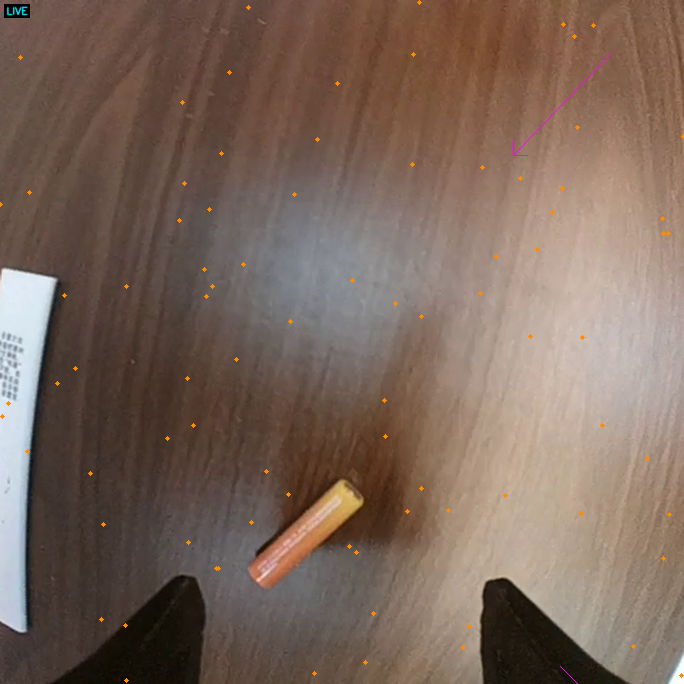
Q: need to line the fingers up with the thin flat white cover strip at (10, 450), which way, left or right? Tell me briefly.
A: Left, that's it.
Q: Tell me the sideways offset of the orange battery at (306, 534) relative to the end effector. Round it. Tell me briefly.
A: Probably 0.01 m left.
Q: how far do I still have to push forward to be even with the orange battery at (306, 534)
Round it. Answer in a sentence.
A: It's 0.04 m.
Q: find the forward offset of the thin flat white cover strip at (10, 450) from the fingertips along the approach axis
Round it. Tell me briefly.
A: Something like 0.06 m.
